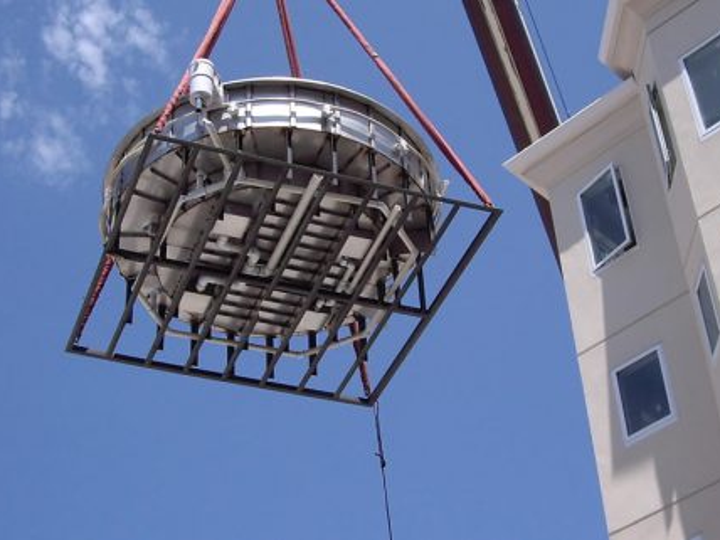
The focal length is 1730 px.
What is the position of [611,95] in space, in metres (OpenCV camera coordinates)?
(4.50, -3.13, 31.12)

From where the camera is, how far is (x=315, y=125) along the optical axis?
26.5m

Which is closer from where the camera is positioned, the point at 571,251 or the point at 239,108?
the point at 239,108

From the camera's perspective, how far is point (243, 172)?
1033 inches

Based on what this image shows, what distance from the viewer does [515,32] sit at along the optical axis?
120 feet

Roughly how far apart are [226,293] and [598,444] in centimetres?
646

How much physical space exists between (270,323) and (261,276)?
202 cm

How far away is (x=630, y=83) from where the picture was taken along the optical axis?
3090cm

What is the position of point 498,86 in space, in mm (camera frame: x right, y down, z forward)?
(2961, -3914, 37070)

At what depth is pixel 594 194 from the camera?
103 feet

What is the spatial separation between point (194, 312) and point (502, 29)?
10.9 metres

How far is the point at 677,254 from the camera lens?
28647 millimetres

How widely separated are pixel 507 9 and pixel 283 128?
11.2m

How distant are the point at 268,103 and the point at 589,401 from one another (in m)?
7.37

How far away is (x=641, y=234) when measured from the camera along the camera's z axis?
97.1 ft

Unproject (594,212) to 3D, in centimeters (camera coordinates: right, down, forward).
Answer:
(421, -103, 3120)

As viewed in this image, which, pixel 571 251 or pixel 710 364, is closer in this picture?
pixel 710 364

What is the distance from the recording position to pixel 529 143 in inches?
1448

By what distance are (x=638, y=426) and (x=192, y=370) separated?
24.9 ft

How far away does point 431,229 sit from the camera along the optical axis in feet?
94.3
